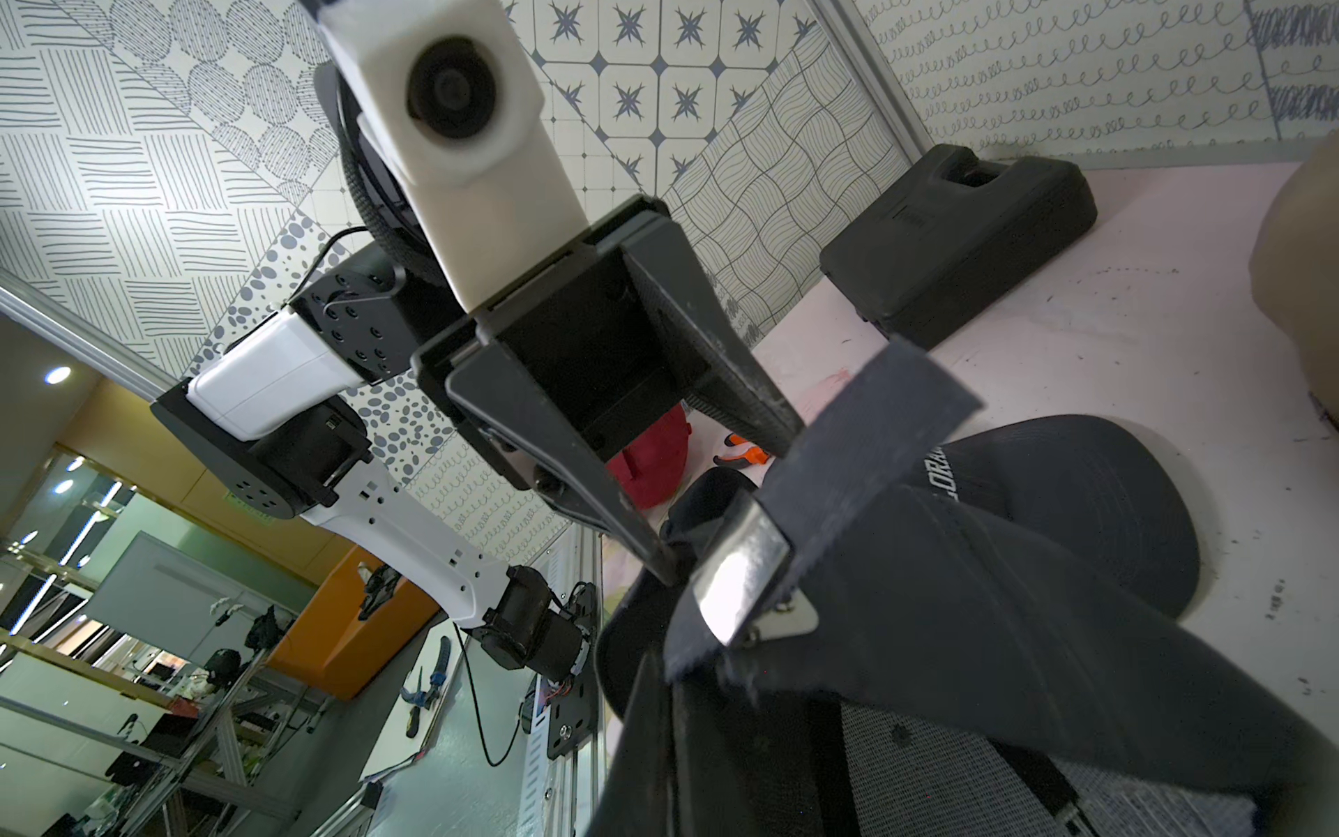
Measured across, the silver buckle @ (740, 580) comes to 1.2 centimeters.
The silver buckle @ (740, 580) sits 8.0 centimeters from the camera.
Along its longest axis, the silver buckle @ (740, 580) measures 2.1 centimeters.
